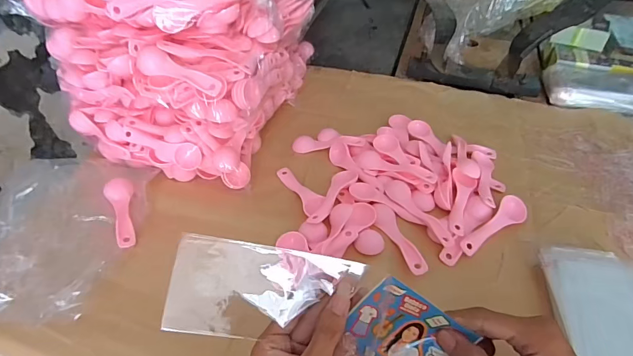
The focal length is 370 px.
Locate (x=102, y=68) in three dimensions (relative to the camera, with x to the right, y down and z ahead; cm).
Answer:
(-26.5, -13.5, 45.9)

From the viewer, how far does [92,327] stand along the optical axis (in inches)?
14.82

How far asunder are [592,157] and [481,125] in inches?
6.43

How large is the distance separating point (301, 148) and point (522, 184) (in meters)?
0.32

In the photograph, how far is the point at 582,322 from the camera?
0.36 metres

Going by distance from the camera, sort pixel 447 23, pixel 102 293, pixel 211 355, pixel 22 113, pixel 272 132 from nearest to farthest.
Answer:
pixel 211 355 → pixel 102 293 → pixel 272 132 → pixel 447 23 → pixel 22 113

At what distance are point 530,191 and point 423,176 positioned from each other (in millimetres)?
150

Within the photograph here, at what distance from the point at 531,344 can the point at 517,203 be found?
9.94 inches

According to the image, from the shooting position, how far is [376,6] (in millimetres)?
959

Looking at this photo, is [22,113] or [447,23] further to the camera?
[22,113]

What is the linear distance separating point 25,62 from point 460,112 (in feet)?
3.37

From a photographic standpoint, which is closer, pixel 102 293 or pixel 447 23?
pixel 102 293

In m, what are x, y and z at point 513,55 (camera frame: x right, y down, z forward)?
(0.368, -0.228, 0.680)

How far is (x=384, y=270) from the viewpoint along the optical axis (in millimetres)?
426

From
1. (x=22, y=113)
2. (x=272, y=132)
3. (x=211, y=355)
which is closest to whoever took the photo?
(x=211, y=355)

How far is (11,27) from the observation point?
0.88 m

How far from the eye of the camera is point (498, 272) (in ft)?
1.37

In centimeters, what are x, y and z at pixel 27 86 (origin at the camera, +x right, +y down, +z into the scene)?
(-72.7, -22.9, 93.6)

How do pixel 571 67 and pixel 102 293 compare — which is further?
pixel 571 67

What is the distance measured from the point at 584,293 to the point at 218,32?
514mm

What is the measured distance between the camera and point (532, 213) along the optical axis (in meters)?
0.47

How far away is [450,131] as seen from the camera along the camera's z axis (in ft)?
1.98

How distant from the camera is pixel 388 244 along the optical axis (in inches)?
17.15
